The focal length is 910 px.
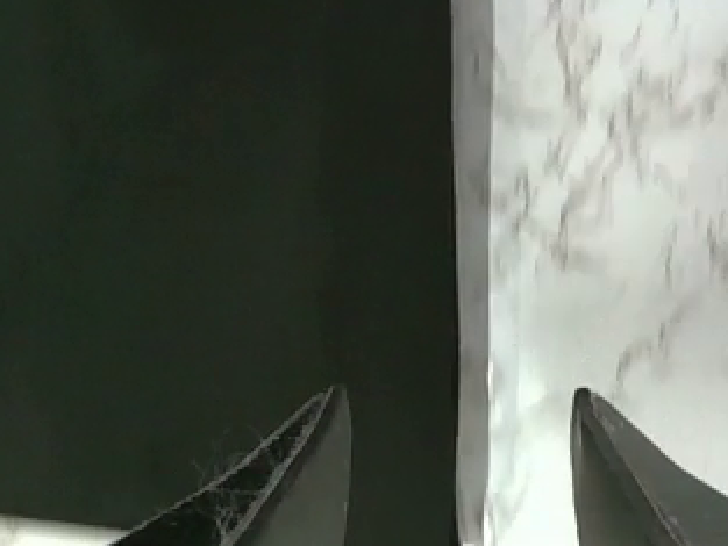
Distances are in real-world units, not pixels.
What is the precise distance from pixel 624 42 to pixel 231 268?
3.85 inches

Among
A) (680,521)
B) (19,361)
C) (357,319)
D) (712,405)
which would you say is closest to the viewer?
(680,521)

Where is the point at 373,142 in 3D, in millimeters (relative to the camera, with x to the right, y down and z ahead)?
(2, -27, 192)

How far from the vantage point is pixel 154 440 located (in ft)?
0.73

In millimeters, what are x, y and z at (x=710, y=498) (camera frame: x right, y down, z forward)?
(38, 25, 95)

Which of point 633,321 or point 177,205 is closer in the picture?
point 633,321

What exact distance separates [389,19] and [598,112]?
47mm

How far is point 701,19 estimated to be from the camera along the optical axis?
170mm

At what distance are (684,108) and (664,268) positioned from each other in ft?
0.10

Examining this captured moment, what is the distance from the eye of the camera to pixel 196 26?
205 millimetres

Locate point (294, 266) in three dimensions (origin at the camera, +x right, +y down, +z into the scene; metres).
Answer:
(-0.015, -0.001, 0.202)

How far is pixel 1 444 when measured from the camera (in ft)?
0.80

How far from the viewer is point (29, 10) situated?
8.81 inches

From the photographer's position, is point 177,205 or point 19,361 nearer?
point 177,205

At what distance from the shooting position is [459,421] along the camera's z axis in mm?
200

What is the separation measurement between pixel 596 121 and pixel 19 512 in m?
0.18

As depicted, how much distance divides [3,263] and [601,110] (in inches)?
5.90

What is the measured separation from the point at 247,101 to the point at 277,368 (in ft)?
0.19

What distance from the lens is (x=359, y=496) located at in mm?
204

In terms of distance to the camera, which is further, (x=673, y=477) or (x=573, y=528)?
(x=573, y=528)

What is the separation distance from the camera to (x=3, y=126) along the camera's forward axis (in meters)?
0.23

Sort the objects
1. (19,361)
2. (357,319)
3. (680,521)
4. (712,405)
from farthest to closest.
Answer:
(19,361), (357,319), (712,405), (680,521)

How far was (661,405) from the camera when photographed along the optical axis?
181mm
